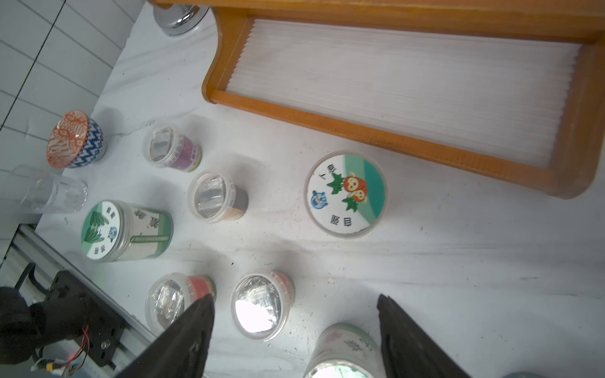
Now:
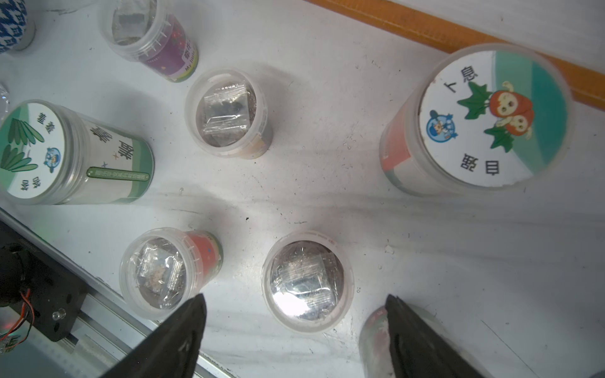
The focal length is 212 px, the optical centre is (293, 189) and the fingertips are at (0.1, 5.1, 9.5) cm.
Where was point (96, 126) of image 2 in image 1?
[137, 209]
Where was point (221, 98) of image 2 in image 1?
[208, 187]
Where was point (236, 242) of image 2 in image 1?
[225, 281]
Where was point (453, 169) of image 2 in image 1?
[327, 224]
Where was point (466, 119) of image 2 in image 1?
[332, 194]
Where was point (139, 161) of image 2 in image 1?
[163, 228]
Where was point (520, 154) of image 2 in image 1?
[361, 212]
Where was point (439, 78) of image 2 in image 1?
[316, 172]
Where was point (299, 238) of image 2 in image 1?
[253, 274]
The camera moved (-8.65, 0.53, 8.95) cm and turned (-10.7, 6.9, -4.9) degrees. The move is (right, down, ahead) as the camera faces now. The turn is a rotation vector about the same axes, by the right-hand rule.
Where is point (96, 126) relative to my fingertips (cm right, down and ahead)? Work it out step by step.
Match in image 1: (137, 209)
Lens distortion: small, but non-square pixels can throw off triangulation
Depth ≈ 20.3 cm
Right of the camera ≈ -18.9 cm
Down from the camera ≈ -5.6 cm
From the fingertips = (right, down, depth) - fingertips = (-18.9, -5.6, 20.3) - (0.1, 5.1, 9.5) = (-19.0, -10.7, 10.8) cm
Would closing now pinch that exact spot? no
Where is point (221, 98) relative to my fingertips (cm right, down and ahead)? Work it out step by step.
Match in image 1: (208, 187)
Lens distortion: small
Without the rotation = (208, 187) rotated by (10.7, -6.9, 4.9) degrees = (177, 136)
Shift in x = 177 - 221 = -44 px
Pixels from centre = 177 - 293 = -116 px
Depth = (focal length · move right - pixels from centre · move ahead) / shift = (212 · (-8.65) - (-116) · 8.95) / (-44) = (-1833.8 - (-1038.2)) / (-44) = -795.6 / (-44) = 18.1 cm
Right of the camera ≈ -6.2 cm
Down from the camera ≈ -7.2 cm
From the fingertips = (right, down, depth) - fingertips = (-6.2, -7.2, 18.1) - (0.1, 5.1, 9.5) = (-6.3, -12.3, 8.6) cm
Would closing now pinch that exact spot? no
